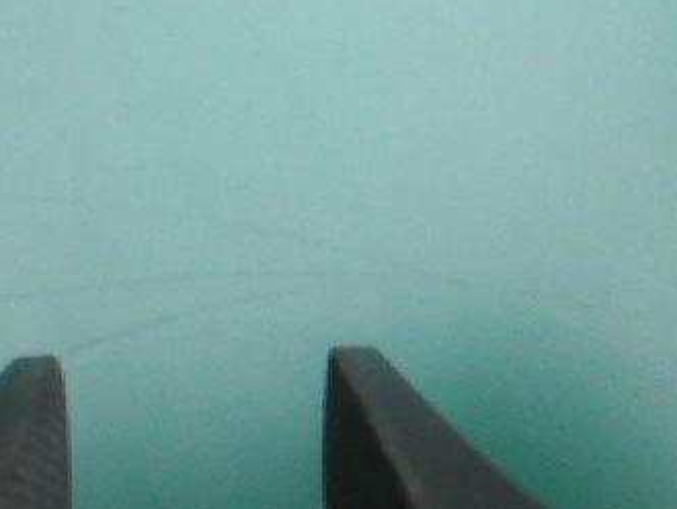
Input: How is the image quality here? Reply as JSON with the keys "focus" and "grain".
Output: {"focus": "soft and blurry", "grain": "noticeable"}
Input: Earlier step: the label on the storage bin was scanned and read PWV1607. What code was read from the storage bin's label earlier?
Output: PWV1607
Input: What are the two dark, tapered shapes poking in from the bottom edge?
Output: They look like the fingers of the gripper holding the camera.
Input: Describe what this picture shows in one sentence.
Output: Two dark gripper fingers reach in from the bottom edge in front of a plain, pale blue-green surface with a few faint lines on it.
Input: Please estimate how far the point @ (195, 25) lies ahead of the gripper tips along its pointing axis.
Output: 0.197 metres
